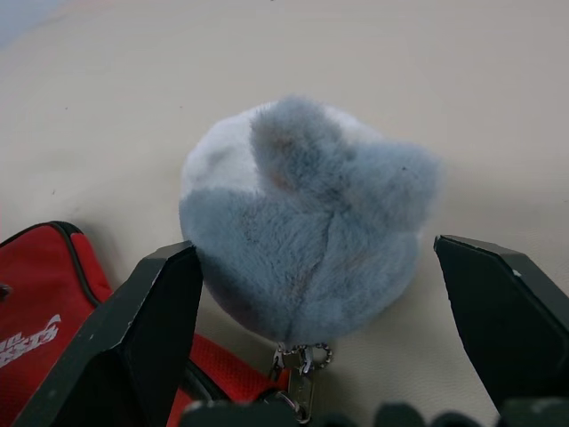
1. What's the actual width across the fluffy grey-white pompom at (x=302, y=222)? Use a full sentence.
The fluffy grey-white pompom at (x=302, y=222) is roughly 7.0cm across.
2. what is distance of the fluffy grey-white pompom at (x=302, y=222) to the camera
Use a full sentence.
Seen from the camera, the fluffy grey-white pompom at (x=302, y=222) lies at a depth of 7.8cm.
